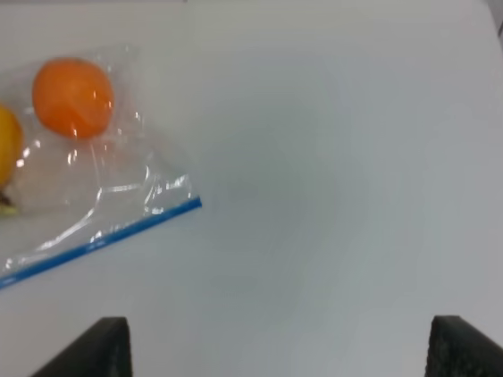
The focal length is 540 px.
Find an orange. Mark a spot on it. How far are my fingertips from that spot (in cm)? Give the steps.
Where the fingertips would meet: pixel (272, 350), depth ~ 12.0 cm
Orange: pixel (73, 96), depth ~ 49.9 cm
Ahead = object depth - fingertip depth = 49.9 - 12.0 = 37.9 cm
Right of the fingertips ~ -17.3 cm
Down from the fingertips ~ -13.8 cm
Straight-line distance = sqrt(ahead**2 + right**2 + down**2) = sqrt(37.9**2 + (-17.3)**2 + (-13.8)**2) = 43.9 cm
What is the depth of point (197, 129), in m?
0.56
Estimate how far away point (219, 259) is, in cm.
48.7
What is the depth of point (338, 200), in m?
0.52
